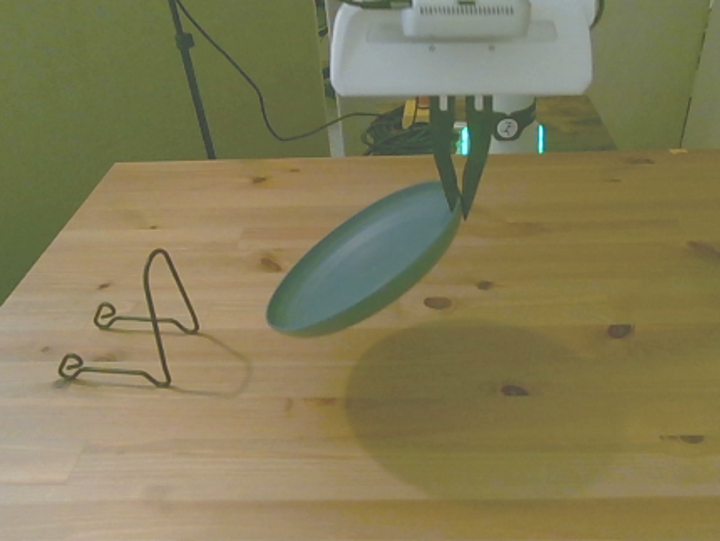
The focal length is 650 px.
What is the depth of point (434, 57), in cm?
49.0
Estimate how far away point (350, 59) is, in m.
0.491
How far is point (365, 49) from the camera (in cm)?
48.9
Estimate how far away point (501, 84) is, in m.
0.493
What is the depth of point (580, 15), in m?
0.481
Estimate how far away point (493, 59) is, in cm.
48.9
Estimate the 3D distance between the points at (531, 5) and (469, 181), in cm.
14.0
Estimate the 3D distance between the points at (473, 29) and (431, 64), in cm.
4.0
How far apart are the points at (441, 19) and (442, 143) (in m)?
0.094
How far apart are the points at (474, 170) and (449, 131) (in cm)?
3.7
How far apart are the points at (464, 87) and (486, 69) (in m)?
0.021
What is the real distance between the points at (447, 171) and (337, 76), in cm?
11.3
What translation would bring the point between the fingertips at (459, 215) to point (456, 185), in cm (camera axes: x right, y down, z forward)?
-0.4, -2.4, -1.7
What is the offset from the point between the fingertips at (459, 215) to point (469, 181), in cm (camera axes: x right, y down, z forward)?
0.7, -2.7, -1.8
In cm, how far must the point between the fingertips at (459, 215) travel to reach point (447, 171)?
4.1
